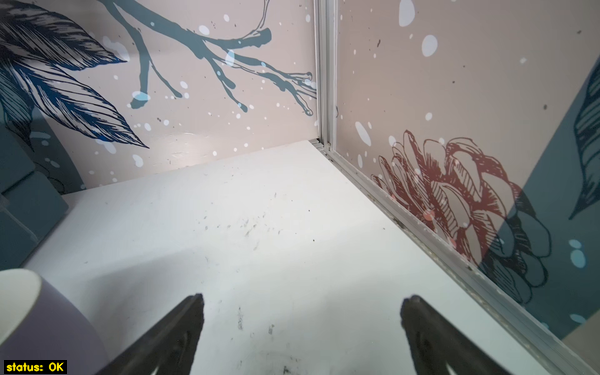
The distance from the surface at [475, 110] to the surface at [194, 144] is 542mm.
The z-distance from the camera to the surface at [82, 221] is 345mm.
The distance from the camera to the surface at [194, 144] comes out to 517mm.
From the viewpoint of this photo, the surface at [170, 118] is 482mm away.
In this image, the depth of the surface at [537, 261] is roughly 236mm.
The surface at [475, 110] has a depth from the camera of 257mm.
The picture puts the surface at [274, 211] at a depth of 334mm.
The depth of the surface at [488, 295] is 250mm.
